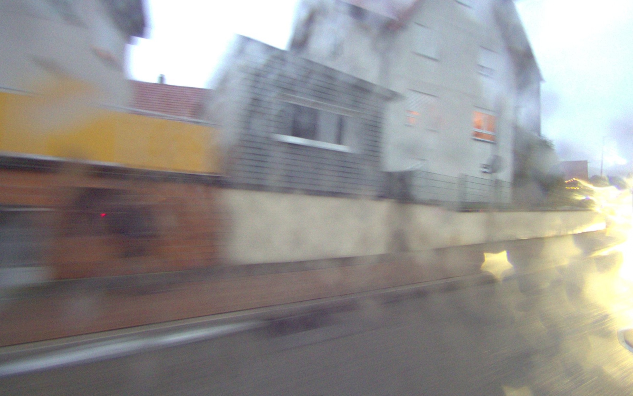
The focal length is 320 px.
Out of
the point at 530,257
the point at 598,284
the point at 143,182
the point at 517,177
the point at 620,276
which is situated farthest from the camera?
the point at 517,177

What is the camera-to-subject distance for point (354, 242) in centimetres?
792

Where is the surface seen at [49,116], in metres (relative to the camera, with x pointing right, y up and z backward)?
(-4.28, 1.28, -5.16)

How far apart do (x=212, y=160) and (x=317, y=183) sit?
92.2 inches

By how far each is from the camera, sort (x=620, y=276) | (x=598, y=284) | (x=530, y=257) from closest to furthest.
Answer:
(x=598, y=284), (x=620, y=276), (x=530, y=257)

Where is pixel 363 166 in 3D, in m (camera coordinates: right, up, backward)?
(1.10, 0.81, -8.10)

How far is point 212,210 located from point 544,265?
313 inches

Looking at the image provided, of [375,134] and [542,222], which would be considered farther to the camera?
[542,222]

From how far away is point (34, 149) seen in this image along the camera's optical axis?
508 cm

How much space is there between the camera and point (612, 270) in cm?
750

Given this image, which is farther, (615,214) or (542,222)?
(615,214)

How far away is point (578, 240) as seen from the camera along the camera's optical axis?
12.2 m

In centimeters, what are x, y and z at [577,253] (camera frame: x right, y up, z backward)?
(756, -149, -950)

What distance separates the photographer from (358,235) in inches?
314

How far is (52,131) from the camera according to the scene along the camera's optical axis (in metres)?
5.18

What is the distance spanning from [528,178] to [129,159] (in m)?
18.5

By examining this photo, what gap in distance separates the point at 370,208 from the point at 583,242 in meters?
9.03

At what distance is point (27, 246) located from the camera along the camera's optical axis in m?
4.62

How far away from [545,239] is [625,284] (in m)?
6.20

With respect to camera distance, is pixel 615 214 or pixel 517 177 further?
pixel 615 214

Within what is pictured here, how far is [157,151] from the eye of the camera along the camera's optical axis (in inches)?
233

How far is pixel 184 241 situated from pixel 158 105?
2412mm

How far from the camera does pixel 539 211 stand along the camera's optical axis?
13.8 metres
